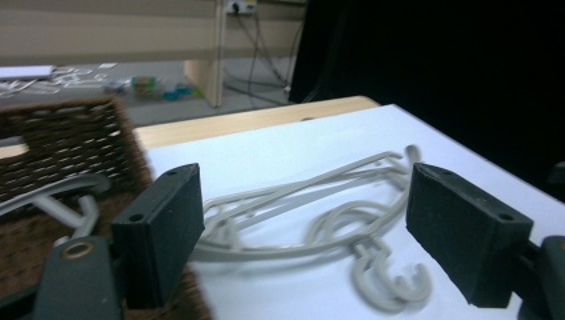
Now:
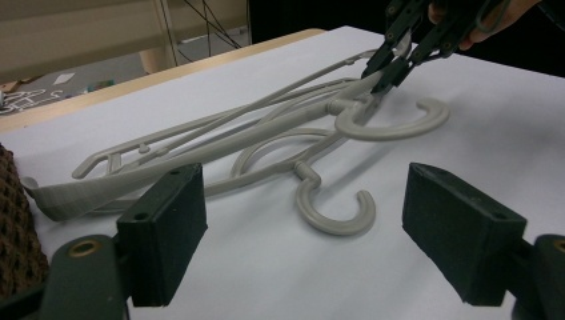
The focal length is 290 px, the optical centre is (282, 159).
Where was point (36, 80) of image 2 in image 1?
[84, 60]
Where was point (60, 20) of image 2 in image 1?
[130, 21]
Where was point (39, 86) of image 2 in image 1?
[85, 66]
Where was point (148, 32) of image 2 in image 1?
[201, 46]
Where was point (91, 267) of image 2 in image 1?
on the gripper
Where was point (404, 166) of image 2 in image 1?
hidden
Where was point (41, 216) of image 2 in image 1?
hidden
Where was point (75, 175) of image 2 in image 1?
hidden
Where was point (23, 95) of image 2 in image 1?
[70, 71]
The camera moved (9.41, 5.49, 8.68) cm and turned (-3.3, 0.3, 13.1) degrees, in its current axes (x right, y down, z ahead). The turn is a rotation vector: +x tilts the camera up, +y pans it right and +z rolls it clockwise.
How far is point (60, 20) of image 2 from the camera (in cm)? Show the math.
In image 1: (130, 21)
Lens distortion: small
Corrected for the turn = (130, 21) rotated by (3.3, -0.3, -13.1) degrees = (94, 40)
Shift in x = 94 - 60 = 34 px
Pixels from centre = 94 - 282 = -188 px
Depth = (focal length × move right - pixels from centre × move ahead) / shift = (290 × 9.41 - (-188) × 8.68) / 34 = (2728.9 - (-1631.84)) / 34 = 4360.74 / 34 = 128.3 cm
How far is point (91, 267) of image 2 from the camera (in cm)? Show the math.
In image 1: it moves with the camera, so can't triangulate
Depth ≈ 5.7 cm
